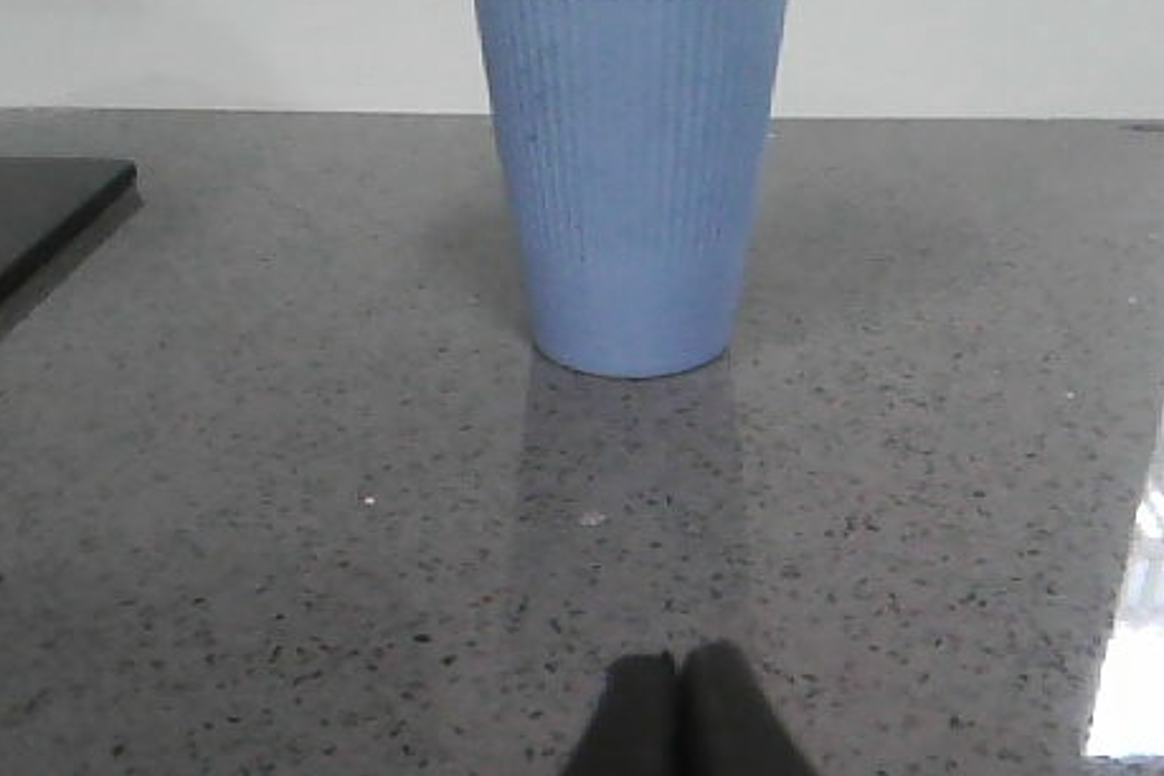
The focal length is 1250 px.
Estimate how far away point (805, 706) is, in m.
0.22
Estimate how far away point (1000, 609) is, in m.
0.25
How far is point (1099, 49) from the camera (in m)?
0.57
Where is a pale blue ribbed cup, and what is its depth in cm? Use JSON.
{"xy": [625, 140], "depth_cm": 29.1}
